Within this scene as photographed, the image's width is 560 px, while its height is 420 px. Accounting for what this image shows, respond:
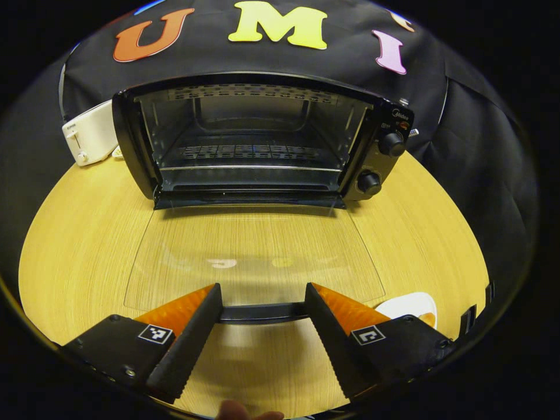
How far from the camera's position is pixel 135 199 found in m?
0.226

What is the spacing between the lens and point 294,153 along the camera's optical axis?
0.902 ft

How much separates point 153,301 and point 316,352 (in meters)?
0.173

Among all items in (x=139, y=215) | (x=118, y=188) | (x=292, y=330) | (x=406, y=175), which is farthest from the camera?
(x=406, y=175)

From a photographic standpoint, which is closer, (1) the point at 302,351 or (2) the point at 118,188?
(1) the point at 302,351

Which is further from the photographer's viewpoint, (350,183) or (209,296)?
(350,183)

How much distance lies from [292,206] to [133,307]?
24.6 cm

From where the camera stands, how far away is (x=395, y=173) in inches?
14.66

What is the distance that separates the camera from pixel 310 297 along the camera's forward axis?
133 millimetres

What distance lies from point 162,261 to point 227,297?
0.088 meters

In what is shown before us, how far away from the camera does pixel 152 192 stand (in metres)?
0.200

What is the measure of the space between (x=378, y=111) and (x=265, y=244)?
8.15 inches

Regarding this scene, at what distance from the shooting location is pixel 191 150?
24.6cm

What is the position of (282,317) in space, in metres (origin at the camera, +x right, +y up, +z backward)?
(0.003, -0.107, -0.139)

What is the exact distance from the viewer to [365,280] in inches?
7.40

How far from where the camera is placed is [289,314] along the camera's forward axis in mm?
143

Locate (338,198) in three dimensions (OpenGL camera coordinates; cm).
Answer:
(7.9, 1.7, -24.1)

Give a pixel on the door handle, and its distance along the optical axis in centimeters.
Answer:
(261, 313), 14.2 centimeters
